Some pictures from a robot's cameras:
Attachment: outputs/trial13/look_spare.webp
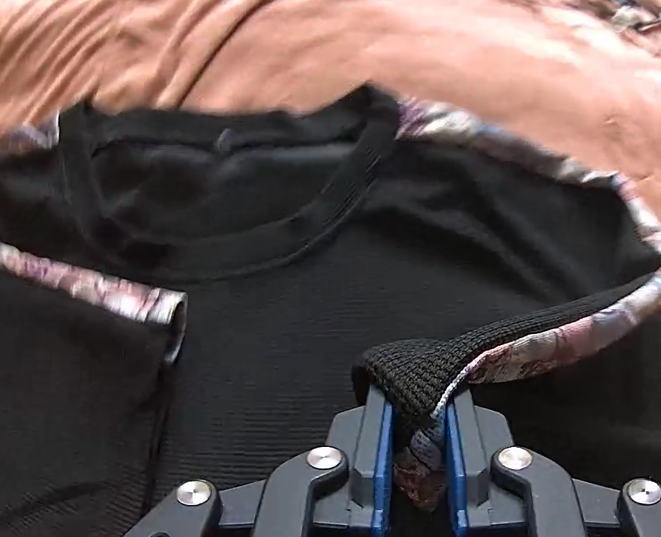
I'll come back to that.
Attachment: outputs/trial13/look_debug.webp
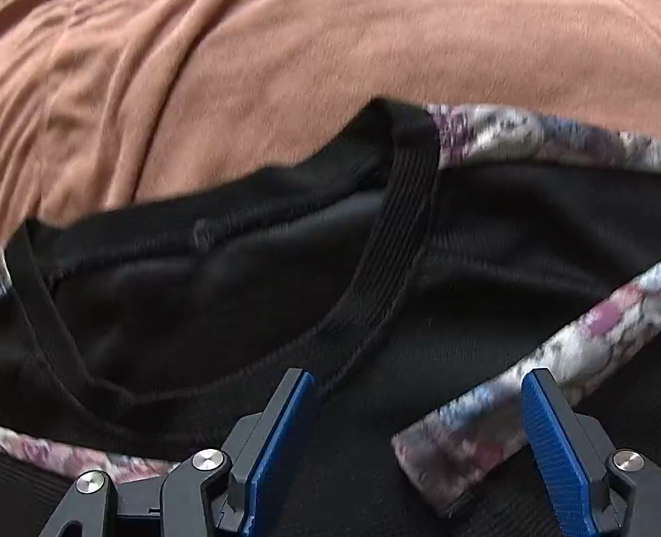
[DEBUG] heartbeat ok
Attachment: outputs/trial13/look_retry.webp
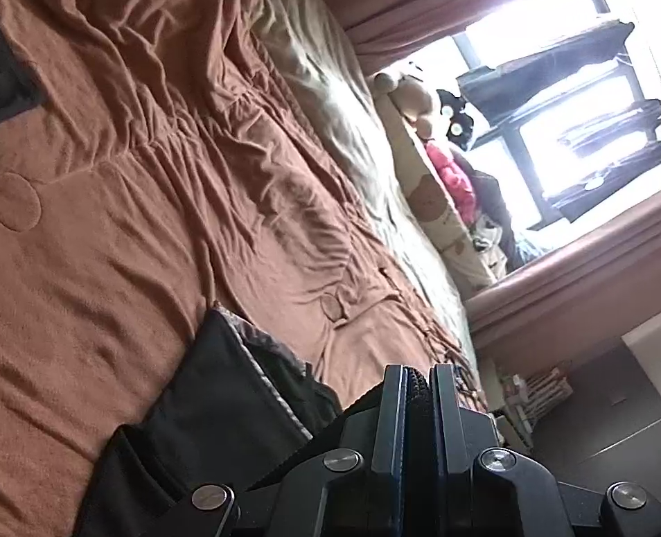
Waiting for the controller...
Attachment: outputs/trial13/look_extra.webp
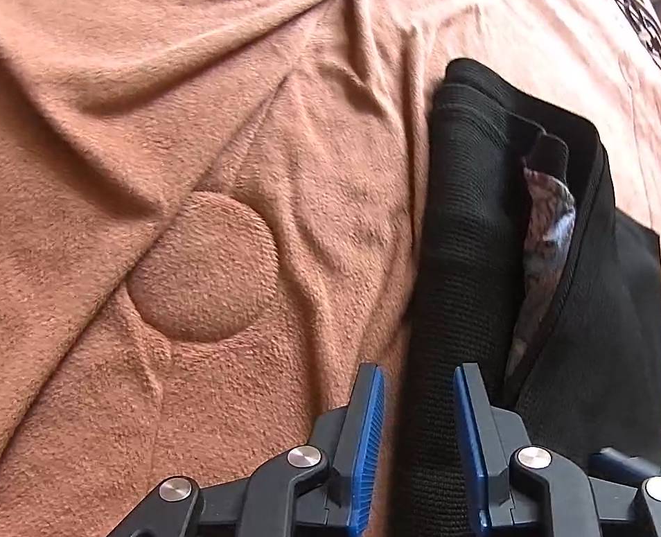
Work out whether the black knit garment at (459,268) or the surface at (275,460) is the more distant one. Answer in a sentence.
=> The black knit garment at (459,268), it's more distant.
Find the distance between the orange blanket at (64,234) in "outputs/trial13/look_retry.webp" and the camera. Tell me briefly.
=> Looks like 323 mm.
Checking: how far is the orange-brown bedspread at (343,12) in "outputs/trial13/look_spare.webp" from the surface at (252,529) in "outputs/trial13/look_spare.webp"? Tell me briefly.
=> Roughly 309 mm.
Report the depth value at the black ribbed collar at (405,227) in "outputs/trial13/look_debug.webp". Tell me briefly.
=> Close to 157 mm.
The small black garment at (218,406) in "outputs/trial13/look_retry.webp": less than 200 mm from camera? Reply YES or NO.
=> NO
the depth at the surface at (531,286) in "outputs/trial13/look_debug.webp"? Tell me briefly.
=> Close to 145 mm.
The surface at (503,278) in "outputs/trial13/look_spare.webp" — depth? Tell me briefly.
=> About 211 mm from the camera.
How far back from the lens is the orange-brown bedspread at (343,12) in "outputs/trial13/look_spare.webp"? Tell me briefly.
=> Around 271 mm.
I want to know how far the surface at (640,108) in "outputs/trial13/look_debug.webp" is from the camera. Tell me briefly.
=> About 172 mm.
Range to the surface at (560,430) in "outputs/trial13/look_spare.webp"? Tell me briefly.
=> About 157 mm.
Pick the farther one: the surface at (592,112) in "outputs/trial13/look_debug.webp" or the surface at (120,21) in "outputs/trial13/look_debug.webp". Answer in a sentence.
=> It would be the surface at (120,21) in "outputs/trial13/look_debug.webp".
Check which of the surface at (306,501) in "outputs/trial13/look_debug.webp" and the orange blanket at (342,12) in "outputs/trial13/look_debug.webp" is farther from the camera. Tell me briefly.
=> The orange blanket at (342,12) in "outputs/trial13/look_debug.webp", by depth.
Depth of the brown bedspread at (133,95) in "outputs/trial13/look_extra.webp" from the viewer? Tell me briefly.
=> Maybe 146 mm.
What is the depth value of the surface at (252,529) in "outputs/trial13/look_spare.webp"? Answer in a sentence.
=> It's roughly 65 mm from the lens.
